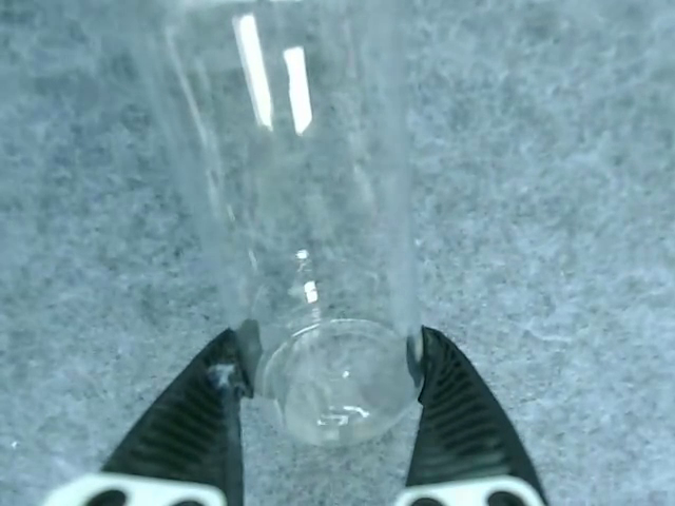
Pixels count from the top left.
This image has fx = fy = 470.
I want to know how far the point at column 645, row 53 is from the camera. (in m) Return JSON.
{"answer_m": 0.108}
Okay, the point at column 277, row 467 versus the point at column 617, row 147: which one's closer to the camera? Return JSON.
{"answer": "point at column 617, row 147"}
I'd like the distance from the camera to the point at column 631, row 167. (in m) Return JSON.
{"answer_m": 0.117}
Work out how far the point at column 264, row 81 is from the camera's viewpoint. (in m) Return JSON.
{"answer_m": 0.110}
